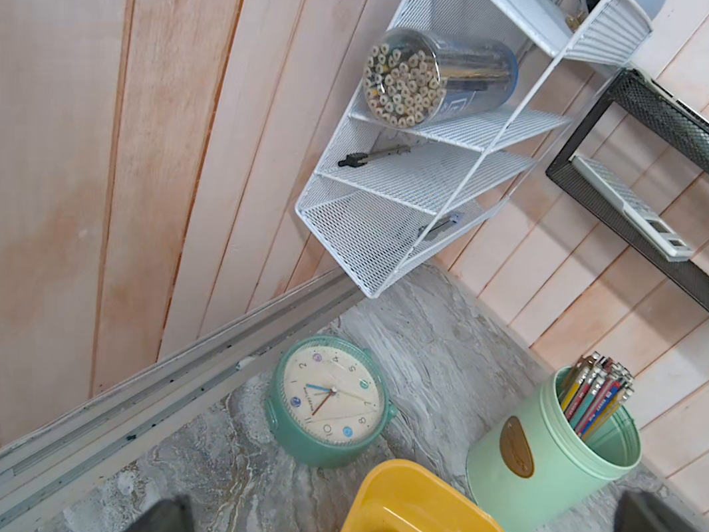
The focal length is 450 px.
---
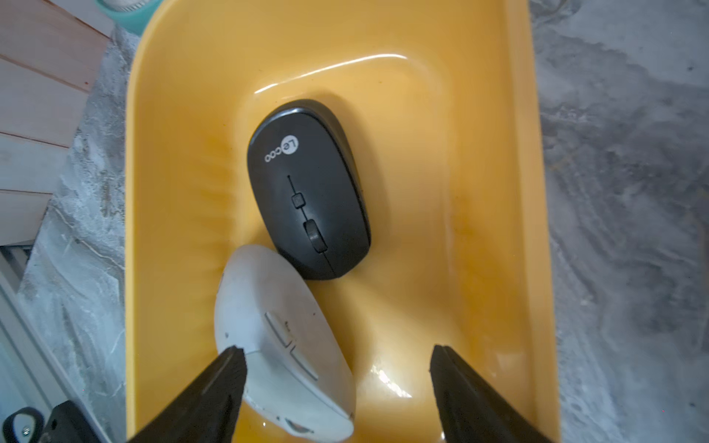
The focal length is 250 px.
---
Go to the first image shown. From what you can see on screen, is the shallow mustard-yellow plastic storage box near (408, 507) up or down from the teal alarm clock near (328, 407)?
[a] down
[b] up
[a]
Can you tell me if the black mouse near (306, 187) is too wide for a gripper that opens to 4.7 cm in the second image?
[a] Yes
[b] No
[a]
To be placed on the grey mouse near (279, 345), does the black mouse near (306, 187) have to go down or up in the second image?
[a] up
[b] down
[b]
